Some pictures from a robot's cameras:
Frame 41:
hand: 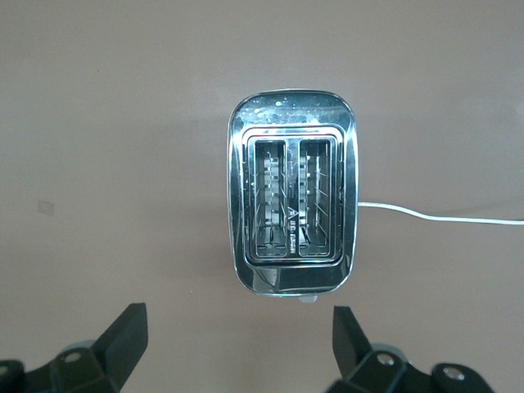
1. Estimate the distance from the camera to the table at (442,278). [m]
Roughly 0.574 meters.
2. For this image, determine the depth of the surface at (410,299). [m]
0.581 meters from the camera.
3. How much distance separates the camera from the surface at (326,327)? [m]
0.591 meters.
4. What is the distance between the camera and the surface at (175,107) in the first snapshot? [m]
The surface at (175,107) in the first snapshot sits about 0.539 meters away.
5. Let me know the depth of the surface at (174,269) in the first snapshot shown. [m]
About 0.579 meters.
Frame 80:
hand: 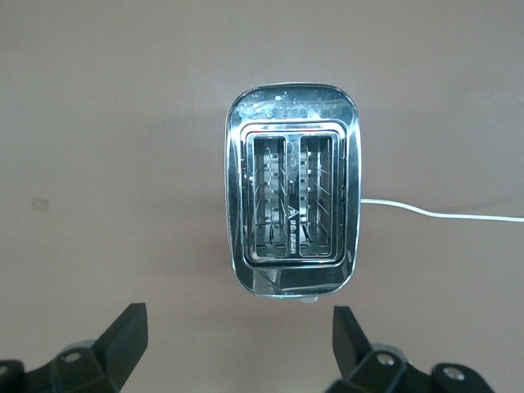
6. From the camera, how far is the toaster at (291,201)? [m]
Approximately 0.364 meters.
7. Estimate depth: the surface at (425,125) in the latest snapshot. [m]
Close to 0.521 meters.
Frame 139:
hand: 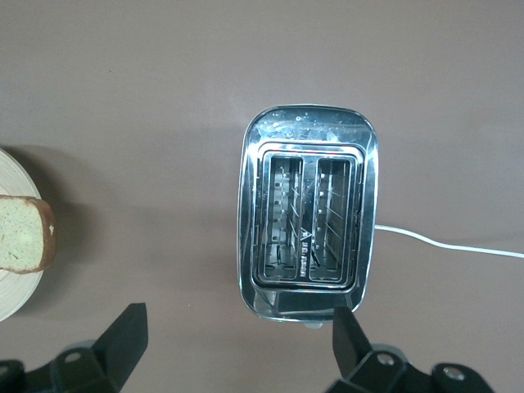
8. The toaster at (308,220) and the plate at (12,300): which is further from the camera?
The plate is more distant.
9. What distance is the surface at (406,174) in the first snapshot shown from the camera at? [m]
The surface at (406,174) in the first snapshot shown sits about 0.549 meters away.
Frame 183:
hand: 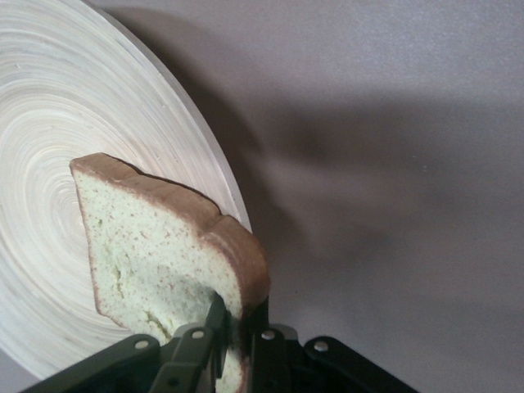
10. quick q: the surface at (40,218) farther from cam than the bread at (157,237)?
Yes
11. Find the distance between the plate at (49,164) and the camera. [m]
That's 0.210 meters.
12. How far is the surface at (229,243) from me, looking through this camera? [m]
Looks like 0.133 meters.
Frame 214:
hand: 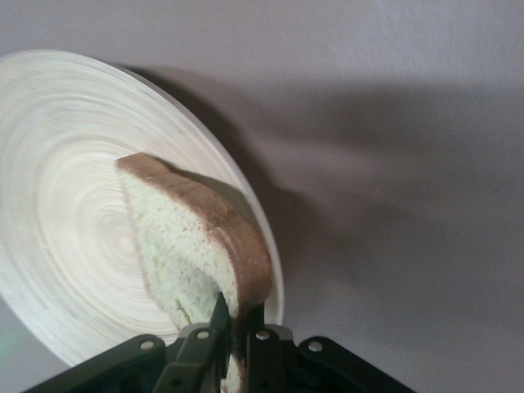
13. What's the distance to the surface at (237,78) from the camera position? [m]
Maybe 0.195 meters.
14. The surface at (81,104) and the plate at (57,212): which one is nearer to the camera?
The surface at (81,104) is the nearer one.
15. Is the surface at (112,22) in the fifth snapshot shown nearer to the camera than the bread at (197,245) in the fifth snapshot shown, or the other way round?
Should be the bread at (197,245) in the fifth snapshot shown.
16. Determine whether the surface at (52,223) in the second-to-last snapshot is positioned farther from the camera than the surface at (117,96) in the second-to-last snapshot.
Yes
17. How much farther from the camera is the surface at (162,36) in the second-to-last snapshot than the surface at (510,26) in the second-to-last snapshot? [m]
Estimated 0.049 meters.
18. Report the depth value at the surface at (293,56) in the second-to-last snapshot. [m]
I'd say 0.154 meters.
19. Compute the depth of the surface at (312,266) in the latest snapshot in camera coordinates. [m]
The depth is 0.223 meters.
